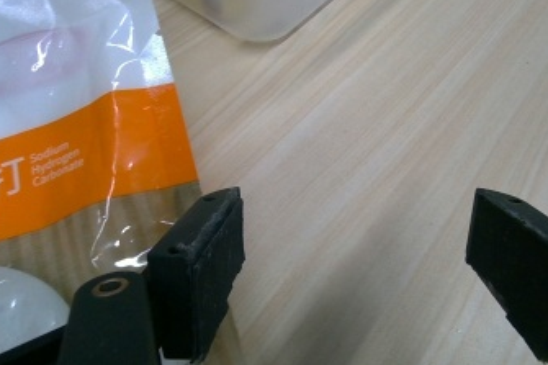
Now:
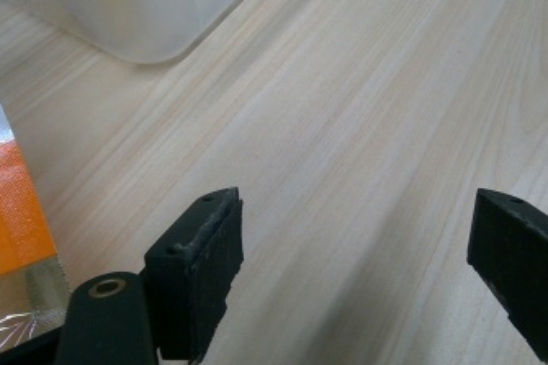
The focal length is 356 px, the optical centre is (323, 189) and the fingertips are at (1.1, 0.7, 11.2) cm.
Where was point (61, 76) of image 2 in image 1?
[177, 45]
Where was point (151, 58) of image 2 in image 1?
[256, 36]
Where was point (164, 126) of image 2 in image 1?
[264, 97]
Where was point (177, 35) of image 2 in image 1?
[279, 20]
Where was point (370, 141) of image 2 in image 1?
[445, 132]
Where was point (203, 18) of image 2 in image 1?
[302, 8]
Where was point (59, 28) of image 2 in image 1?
[179, 3]
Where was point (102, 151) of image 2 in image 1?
[210, 112]
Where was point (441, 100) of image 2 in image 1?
[511, 103]
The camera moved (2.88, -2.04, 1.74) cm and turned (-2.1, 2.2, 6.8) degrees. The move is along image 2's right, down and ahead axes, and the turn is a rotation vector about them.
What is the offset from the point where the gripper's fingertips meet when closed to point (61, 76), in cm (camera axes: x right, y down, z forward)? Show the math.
Match in image 1: (177, 45)
Lens distortion: small
Without the rotation = (177, 45) rotated by (2.1, -2.2, -6.8) degrees = (141, 47)
Shift in x = 141 - 61 = 80 px
Pixels from centre = 141 - 323 = -182 px
Depth = (focal length · move right - pixels from centre · move ahead) / shift = (356 · 2.88 - (-182) · 1.74) / 80 = (1025.28 - (-316.68)) / 80 = 1341.96 / 80 = 16.8 cm
Right of the camera ≈ -12.5 cm
Down from the camera ≈ -5.4 cm
Offset = (right, down, depth) - fingertips = (-12.5, -5.4, 16.8) - (1.1, 0.7, 11.2) = (-13.6, -6.1, 5.6) cm
Between the fingers? no
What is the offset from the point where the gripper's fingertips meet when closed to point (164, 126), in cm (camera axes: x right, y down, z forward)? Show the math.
Match in image 1: (264, 97)
Lens distortion: small
Without the rotation = (264, 97) rotated by (2.1, -2.2, -6.8) degrees = (238, 91)
Shift in x = 238 - 164 = 74 px
Pixels from centre = 238 - 323 = -85 px
Depth = (focal length · move right - pixels from centre · move ahead) / shift = (356 · 2.88 - (-85) · 1.74) / 74 = (1025.28 - (-147.9)) / 74 = 1173.18 / 74 = 15.9 cm
Right of the camera = (x - centre x) · depth / focal length = (164 - 323) · 15.9 / 356 = -7.1 cm
Down from the camera = (y - centre y) · depth / focal length = (126 - 189) · 15.9 / 356 = -2.8 cm
Offset = (right, down, depth) - fingertips = (-7.1, -2.8, 15.9) - (1.1, 0.7, 11.2) = (-8.2, -3.5, 4.7) cm
Between the fingers? no
